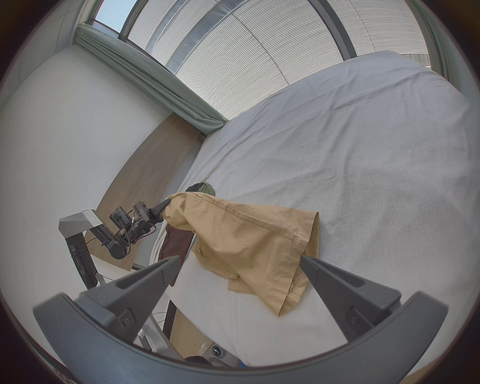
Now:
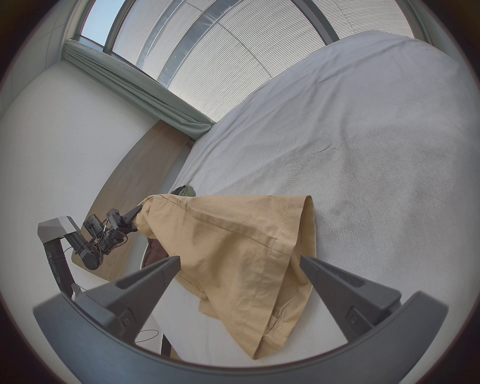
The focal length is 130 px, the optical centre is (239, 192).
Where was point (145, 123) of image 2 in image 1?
[158, 115]
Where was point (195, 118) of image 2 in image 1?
[208, 113]
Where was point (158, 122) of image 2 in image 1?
[171, 115]
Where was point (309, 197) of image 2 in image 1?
[317, 213]
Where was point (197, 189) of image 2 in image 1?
[217, 188]
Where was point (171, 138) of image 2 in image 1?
[184, 132]
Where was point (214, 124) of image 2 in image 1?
[226, 122]
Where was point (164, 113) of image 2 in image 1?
[178, 107]
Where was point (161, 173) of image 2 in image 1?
[173, 165]
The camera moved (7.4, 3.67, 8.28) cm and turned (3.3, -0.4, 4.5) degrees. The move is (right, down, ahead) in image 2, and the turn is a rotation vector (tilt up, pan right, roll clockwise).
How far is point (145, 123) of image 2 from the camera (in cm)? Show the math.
Match in image 1: (158, 115)
Lens distortion: too large to triangulate
Estimated depth: about 107.3 cm
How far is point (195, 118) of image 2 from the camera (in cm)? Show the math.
Match in image 1: (208, 113)
Lens distortion: too large to triangulate
Estimated depth: about 113.4 cm
